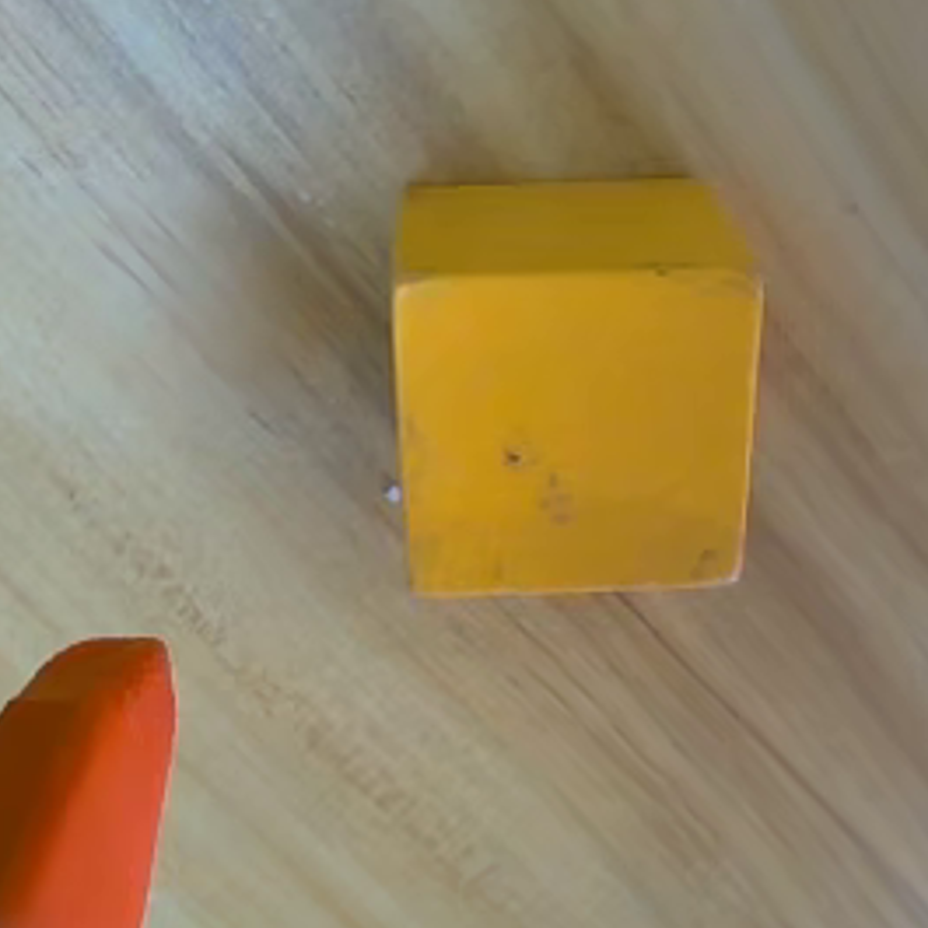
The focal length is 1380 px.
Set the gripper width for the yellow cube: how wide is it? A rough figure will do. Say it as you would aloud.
Four centimetres

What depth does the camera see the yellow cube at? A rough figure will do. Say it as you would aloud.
Fifteen centimetres

